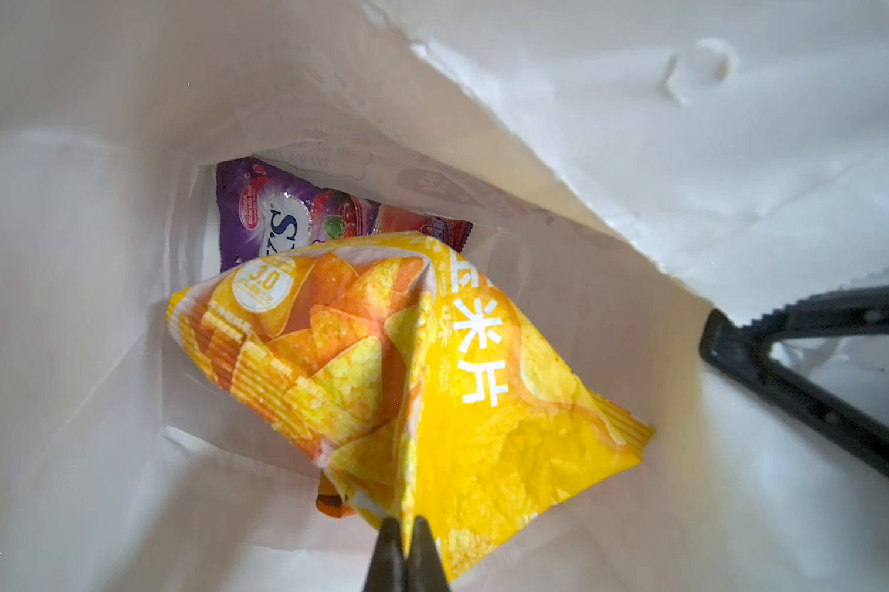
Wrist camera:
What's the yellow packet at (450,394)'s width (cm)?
7.2 cm
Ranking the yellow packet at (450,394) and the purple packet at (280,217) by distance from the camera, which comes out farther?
The purple packet
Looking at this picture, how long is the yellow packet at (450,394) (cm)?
11.5 cm
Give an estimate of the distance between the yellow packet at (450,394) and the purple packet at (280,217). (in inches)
6.6 in
